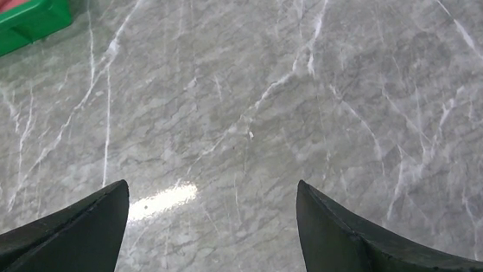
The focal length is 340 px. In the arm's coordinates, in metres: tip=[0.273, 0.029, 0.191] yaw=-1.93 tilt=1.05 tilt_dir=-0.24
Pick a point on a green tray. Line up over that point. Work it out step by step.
Green tray: at (15, 29)
Spot straight below the gripper: (257, 198)
Gap right in the image ~ -0.250 m
Gap up in the image ~ 0.177 m
Image right, in the arm's axes = (cos(yaw), sin(yaw)) = (cos(-1.93), sin(-1.93)) = (-0.352, -0.936)
Image up, in the arm's axes = (-sin(yaw), cos(yaw)) = (0.936, -0.352)
Move = gap right * image right + gap up * image up = -0.250 * (-0.352, -0.936) + 0.177 * (0.936, -0.352) = (0.254, 0.172) m
Target = tip + move = (0.273, 0.029) + (0.254, 0.172) = (0.527, 0.201) m
Distance to move = sqrt(0.254**2 + 0.172**2) = 0.307 m
Lined up to begin with (within 0.02 m)? 0.307 >= 0.02, so no
